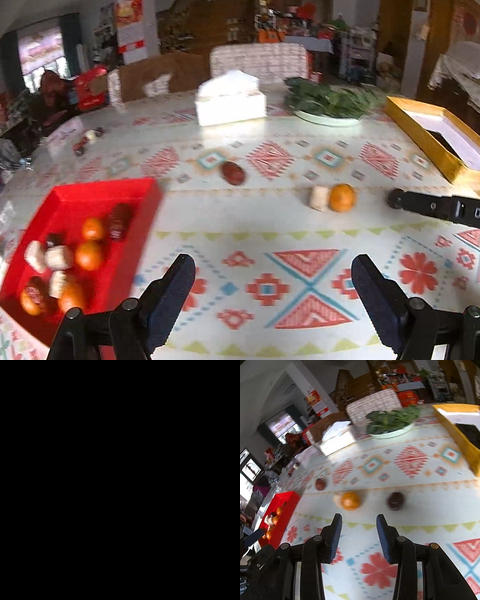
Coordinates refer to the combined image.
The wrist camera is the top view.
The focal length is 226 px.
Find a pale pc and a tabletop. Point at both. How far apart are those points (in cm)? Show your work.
Pale pc: pixel (319, 198), depth ≈ 24.3 cm
Tabletop: pixel (274, 212), depth ≈ 26.0 cm
Offset in the image plane ≈ 5.1 cm
Depth offset = 26.0 - 24.3 = 1.7 cm
Distance = √(offset in the image plane² + depth offset²) = √(5.1² + 1.7²) = 5.4 cm
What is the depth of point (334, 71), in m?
3.586
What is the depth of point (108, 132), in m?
0.455
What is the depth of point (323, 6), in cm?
325.5
